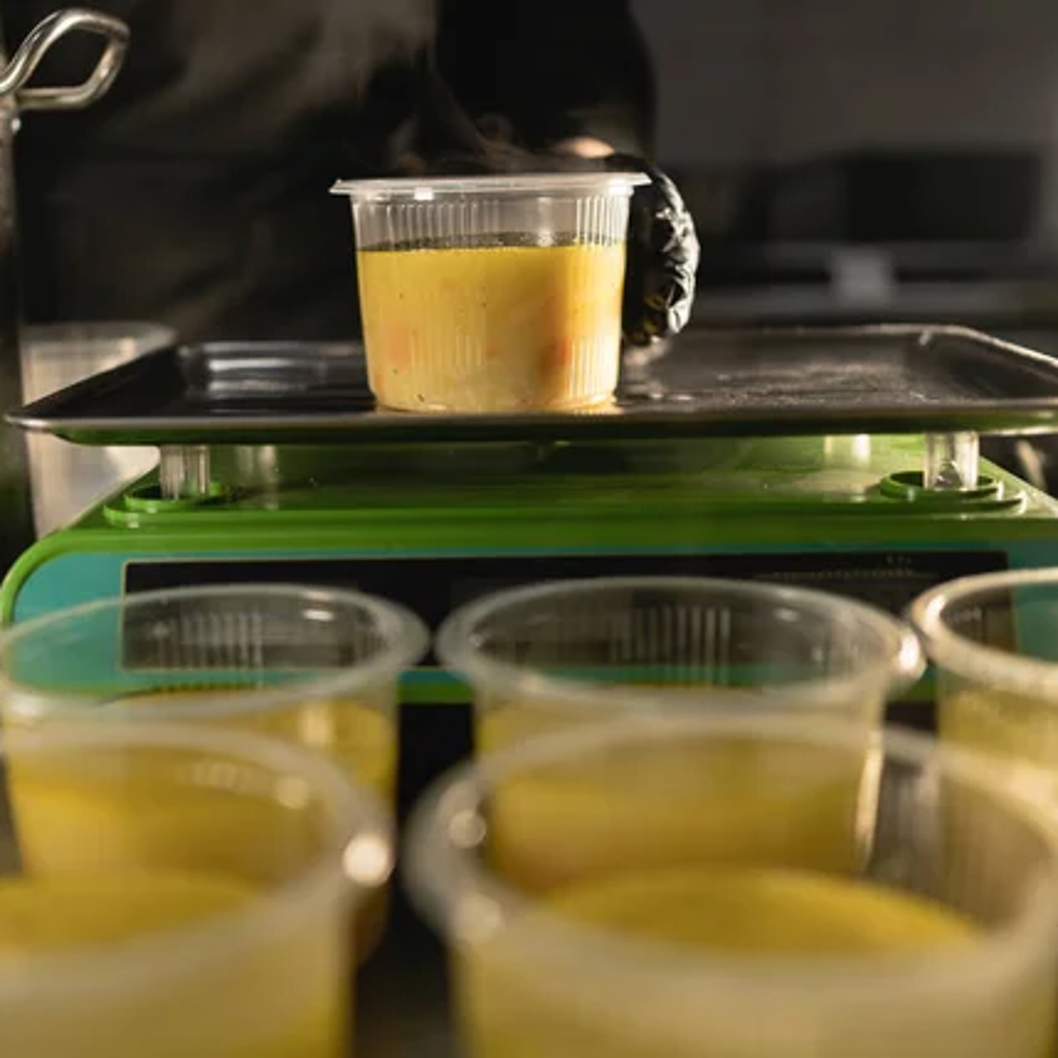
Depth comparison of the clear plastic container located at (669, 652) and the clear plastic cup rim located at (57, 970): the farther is the clear plastic container.
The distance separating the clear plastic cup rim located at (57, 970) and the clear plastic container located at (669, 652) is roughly 0.215 m.
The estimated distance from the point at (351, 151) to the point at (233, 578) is 0.245 m.
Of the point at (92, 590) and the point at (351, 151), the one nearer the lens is the point at (92, 590).
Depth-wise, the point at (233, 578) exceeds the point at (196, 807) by 0.092 m.
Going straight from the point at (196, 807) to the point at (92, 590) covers 0.109 m.
